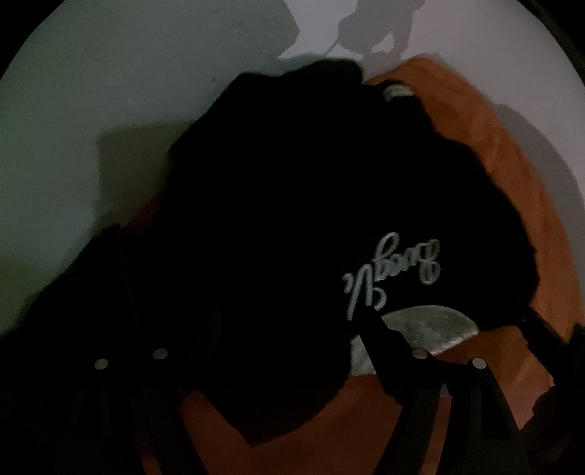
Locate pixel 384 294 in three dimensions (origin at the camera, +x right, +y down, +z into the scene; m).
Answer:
(0.065, 0.033, 0.144)

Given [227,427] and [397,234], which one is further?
[397,234]

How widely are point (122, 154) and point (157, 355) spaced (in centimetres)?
14.2

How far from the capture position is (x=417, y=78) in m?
0.270

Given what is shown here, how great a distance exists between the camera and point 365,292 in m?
0.142

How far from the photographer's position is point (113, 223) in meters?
0.146

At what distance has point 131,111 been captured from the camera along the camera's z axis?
4.11 inches

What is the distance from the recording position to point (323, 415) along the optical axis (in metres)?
0.123

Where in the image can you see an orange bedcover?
(512,182)

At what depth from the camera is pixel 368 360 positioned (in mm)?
131

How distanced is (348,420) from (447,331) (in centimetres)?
10.4

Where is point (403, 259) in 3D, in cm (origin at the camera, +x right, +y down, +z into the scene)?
(8.4, 1.0, 15.2)

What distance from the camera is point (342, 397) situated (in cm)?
12.8

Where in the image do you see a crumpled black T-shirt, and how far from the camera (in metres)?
(293,218), 0.148 metres

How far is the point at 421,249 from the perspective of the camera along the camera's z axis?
156 mm

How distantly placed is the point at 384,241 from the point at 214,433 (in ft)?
0.615
